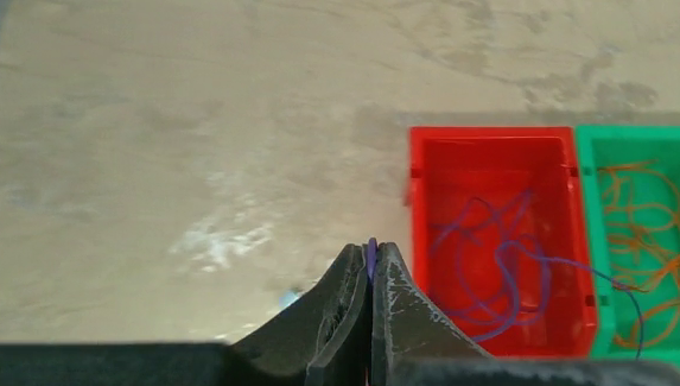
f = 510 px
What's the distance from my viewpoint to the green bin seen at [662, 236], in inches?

15.5 in

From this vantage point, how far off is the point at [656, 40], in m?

0.449 m

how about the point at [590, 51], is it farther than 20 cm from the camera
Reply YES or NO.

YES

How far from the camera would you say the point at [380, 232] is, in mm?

419 mm

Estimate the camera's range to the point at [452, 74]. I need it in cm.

45.1 cm

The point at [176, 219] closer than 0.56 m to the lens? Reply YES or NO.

YES

